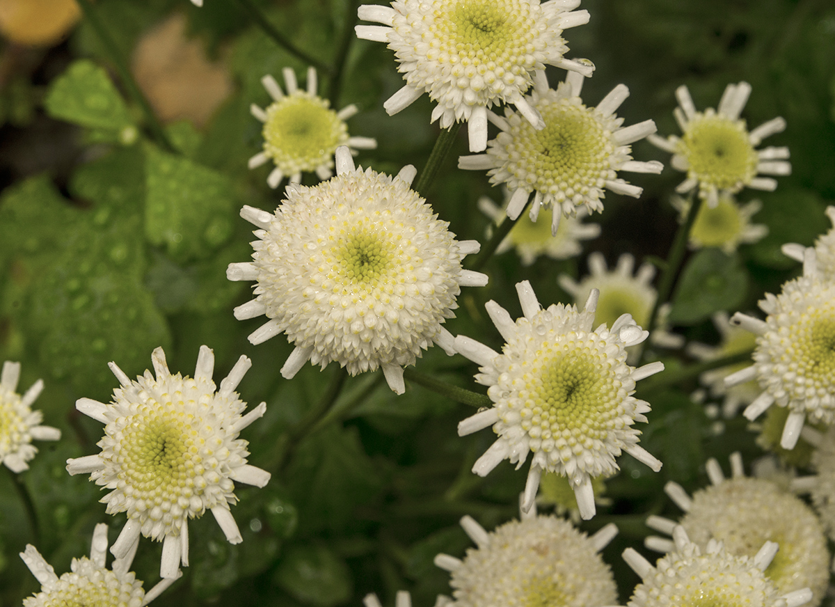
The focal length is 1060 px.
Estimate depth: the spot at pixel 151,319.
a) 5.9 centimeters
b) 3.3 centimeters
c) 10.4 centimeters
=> c
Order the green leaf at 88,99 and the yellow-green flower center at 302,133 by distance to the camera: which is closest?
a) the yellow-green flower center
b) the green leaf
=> a
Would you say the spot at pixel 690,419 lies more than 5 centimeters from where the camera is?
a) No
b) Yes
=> b
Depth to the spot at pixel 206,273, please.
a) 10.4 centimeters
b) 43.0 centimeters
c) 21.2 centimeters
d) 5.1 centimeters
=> a
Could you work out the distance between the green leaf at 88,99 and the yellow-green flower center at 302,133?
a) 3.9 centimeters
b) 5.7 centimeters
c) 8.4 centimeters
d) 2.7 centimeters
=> a
